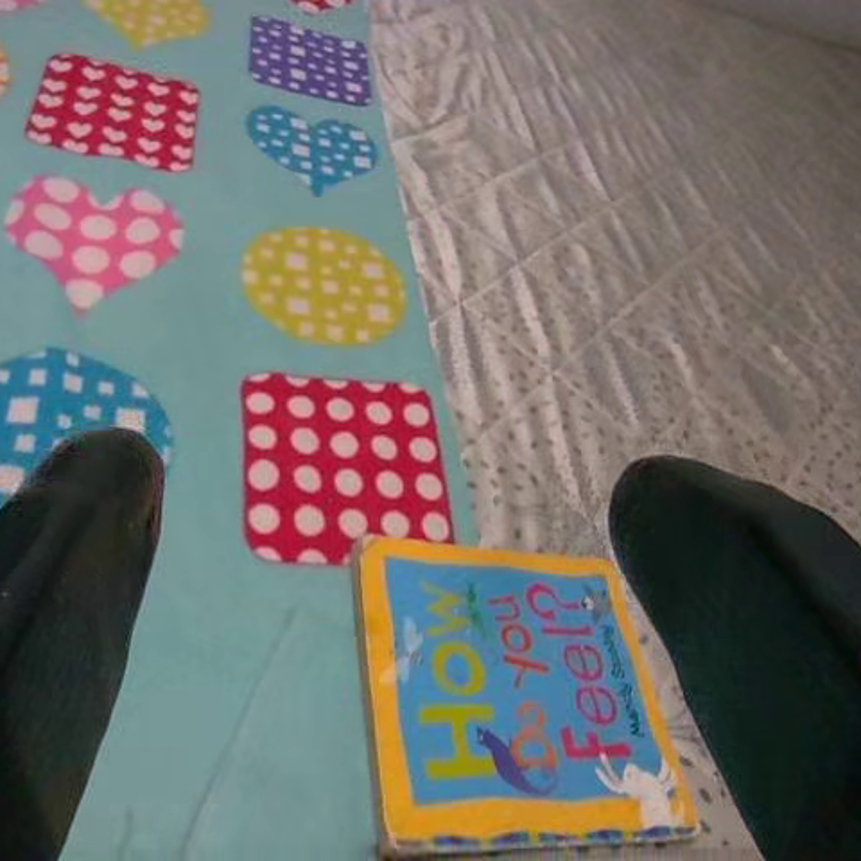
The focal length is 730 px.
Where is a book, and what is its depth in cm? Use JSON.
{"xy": [521, 736], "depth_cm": 39.8}
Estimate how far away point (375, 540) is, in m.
0.44
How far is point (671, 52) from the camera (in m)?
1.13
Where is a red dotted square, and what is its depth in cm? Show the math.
Location: (341, 452)
Opposite edges: (245, 470), (442, 465)
Apparent size = sqrt((442 - 245)^2 + (470 - 465)^2) = 197 px
True size: about 13.6 cm
Depth = focal length * true size / apparent size = 730 * 13.6 / 197 = 50.4 cm
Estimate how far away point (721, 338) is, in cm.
69.6
